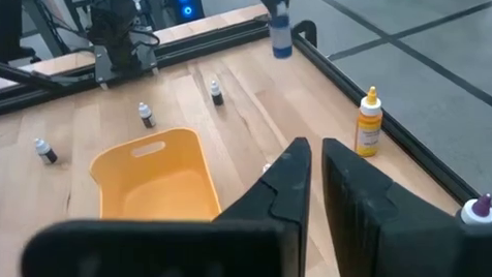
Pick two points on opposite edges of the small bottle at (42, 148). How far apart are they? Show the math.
Physical size ≈ 4.7 cm
Edges: (35, 138), (53, 162)
Apparent size = √((53 − 35)² + (162 − 138)²) = 30 px
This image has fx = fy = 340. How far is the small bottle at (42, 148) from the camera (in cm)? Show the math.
Distance from the camera = focal length × physical size ÷ apparent size = 340 × 4.7 ÷ 30 = 53.3 cm
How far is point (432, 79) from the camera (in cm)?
198.0
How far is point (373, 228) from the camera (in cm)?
6.5
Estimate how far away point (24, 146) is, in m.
0.58
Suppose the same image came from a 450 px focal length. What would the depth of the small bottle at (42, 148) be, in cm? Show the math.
Distance from the camera = focal length × physical size ÷ apparent size = 450 × 4.7 ÷ 30 = 70.5 cm
